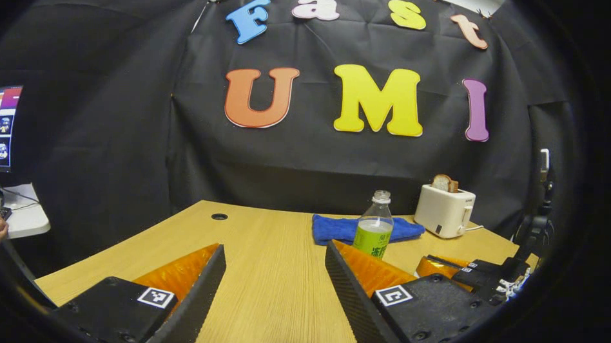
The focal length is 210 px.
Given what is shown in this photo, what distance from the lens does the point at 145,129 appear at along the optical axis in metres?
0.590

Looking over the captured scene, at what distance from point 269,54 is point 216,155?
0.517 m

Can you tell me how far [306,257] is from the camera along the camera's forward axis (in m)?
0.424

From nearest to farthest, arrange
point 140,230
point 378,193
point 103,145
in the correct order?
point 378,193, point 103,145, point 140,230

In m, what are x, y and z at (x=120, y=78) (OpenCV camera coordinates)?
(-0.645, -0.378, 0.437)

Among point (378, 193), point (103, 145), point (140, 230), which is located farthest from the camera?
point (140, 230)

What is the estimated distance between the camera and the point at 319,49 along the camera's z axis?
2.212 ft

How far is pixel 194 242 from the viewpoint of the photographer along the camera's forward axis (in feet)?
1.331

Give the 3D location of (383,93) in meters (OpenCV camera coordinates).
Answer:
(0.297, -0.314, 0.667)

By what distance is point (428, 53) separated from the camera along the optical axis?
24.89 inches

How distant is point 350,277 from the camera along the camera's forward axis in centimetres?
10.0

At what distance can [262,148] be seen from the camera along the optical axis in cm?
70.9

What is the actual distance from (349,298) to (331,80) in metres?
0.746

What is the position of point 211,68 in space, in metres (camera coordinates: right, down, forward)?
(-0.382, -0.495, 0.697)

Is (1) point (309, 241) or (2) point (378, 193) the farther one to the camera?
(1) point (309, 241)

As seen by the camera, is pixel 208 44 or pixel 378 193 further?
pixel 208 44

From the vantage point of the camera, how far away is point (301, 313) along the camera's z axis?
23.8 centimetres

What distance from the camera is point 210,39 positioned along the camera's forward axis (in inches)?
27.16

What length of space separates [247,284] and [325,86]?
71.1 cm

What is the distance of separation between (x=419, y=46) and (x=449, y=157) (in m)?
0.542

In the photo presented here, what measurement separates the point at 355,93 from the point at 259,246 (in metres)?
0.630

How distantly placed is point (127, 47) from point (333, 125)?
87.3 cm

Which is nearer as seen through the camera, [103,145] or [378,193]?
[378,193]
